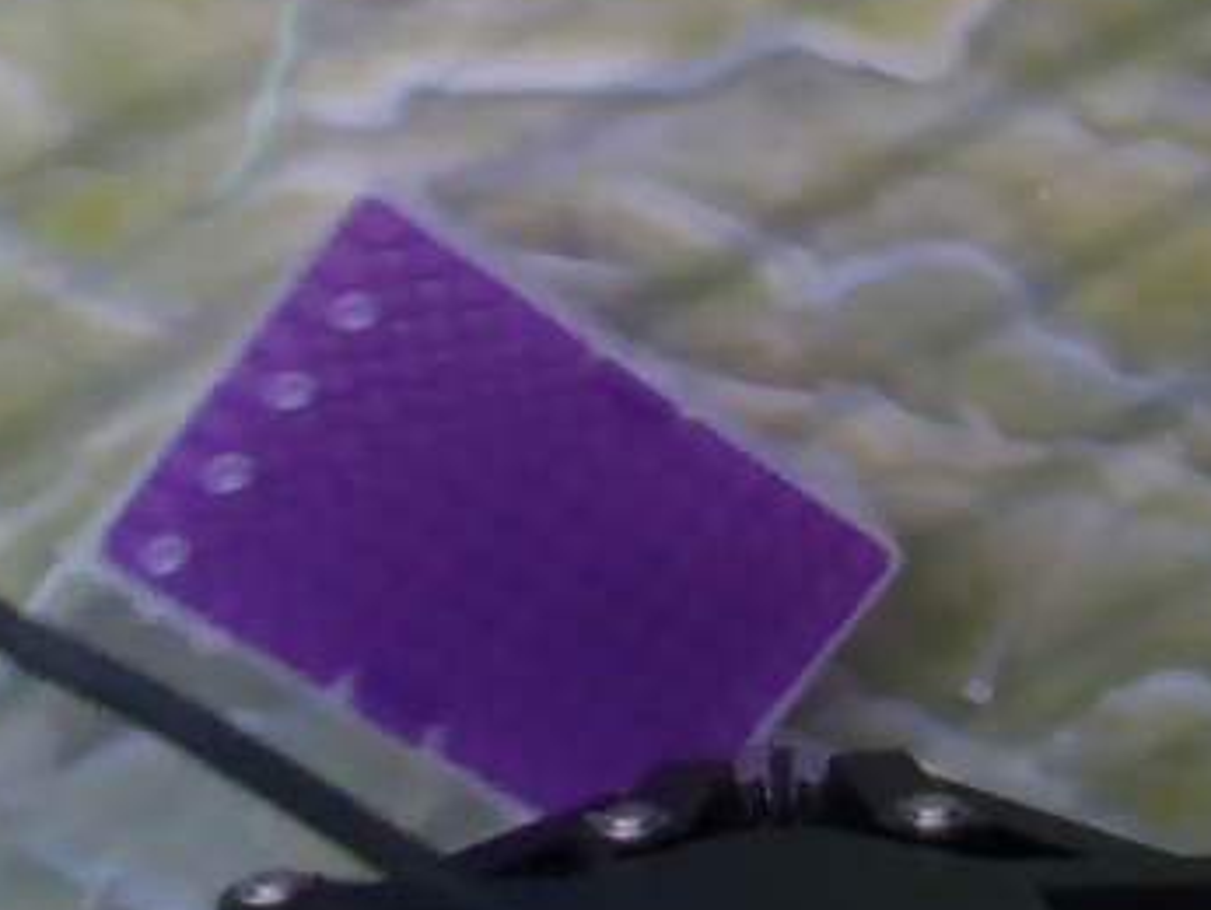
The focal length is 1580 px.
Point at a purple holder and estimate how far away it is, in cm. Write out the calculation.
Position in the image: (439, 512)
Edge pixels: (230, 369), (761, 734)
Span in the image = √((761 − 230)² + (734 − 369)²) = 644 px
Actual span ≈ 11.9 cm
Distance = focal length × actual span / span in the image = 1580 × 11.9 / 644 = 29.2 cm
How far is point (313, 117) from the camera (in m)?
0.306
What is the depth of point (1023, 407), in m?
0.345
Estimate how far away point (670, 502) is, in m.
0.290
